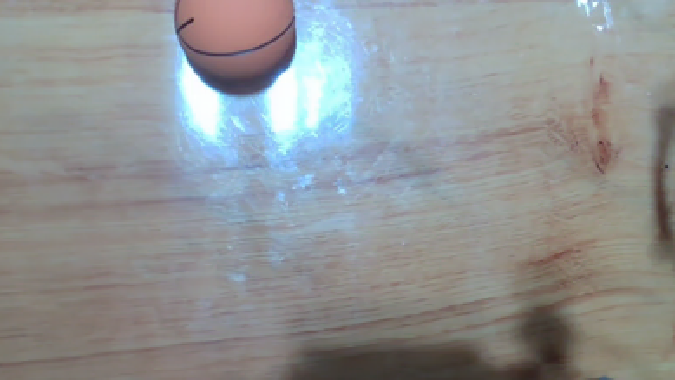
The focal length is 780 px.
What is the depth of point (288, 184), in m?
0.43
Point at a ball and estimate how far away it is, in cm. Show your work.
Position in the image: (235, 6)
Opposite edges: (174, 17), (294, 17)
Size in the image = 294 - 174 = 120 px
Actual size ≈ 5.7 cm
Depth = focal length * actual size / size in the image = 780 * 5.7 / 120 = 37.0 cm
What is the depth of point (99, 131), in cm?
42.5
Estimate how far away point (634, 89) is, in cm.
42.3
